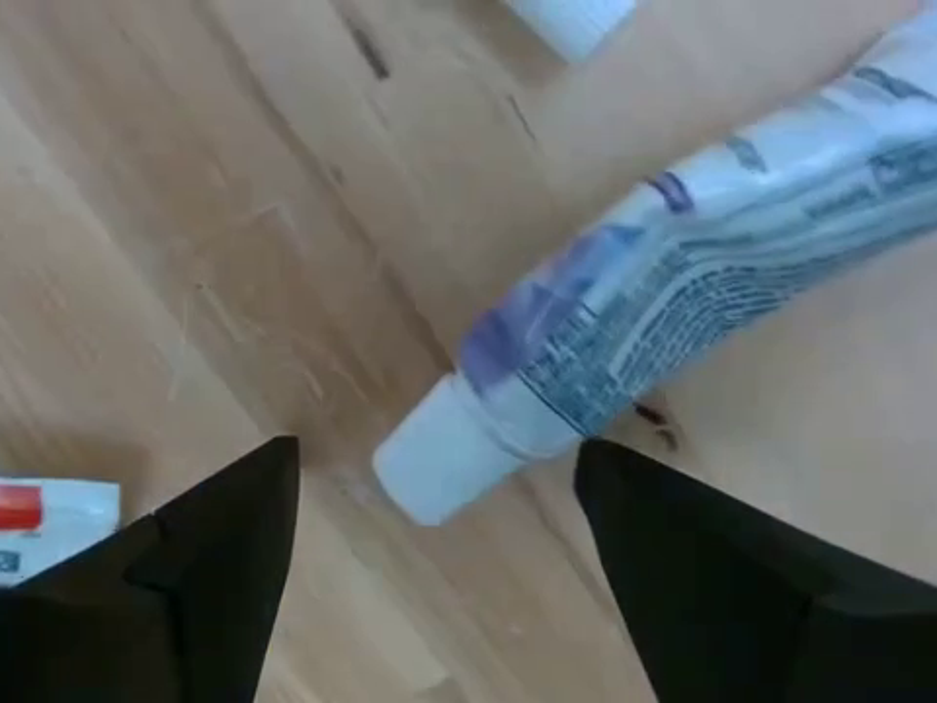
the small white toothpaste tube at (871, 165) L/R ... right
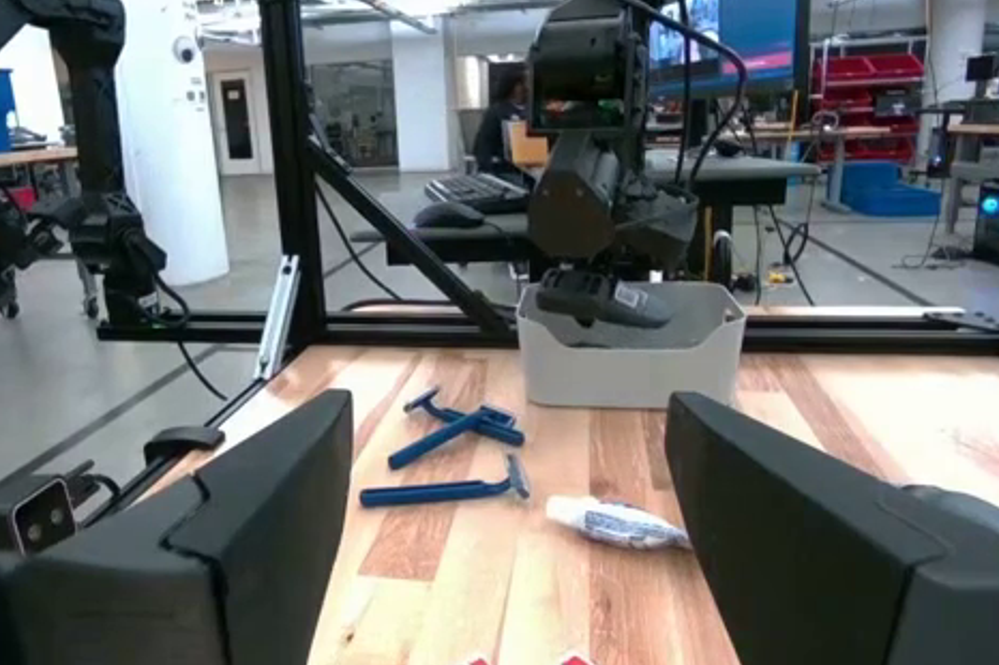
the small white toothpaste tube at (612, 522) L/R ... right
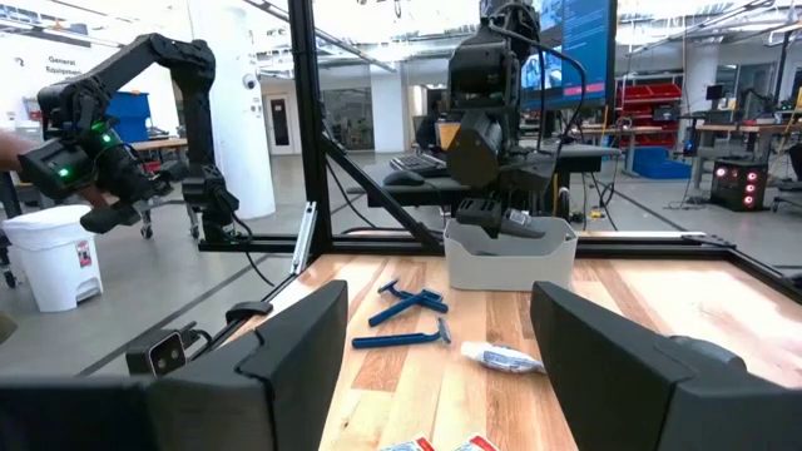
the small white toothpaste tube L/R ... right
